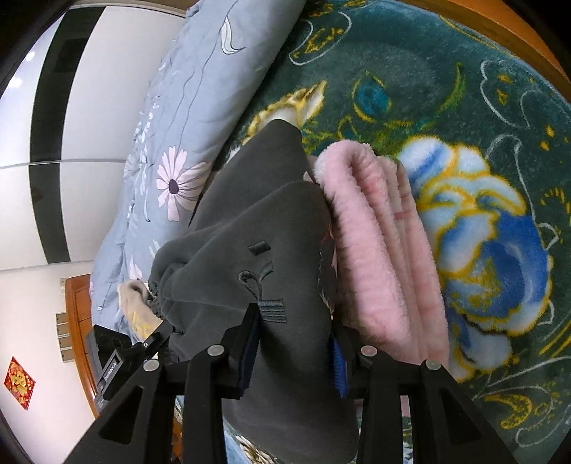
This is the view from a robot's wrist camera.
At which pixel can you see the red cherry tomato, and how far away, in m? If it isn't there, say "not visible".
not visible
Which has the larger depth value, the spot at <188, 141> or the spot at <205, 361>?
the spot at <188, 141>
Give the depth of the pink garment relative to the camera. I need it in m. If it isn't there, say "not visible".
0.089m
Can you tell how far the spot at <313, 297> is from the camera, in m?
0.097m
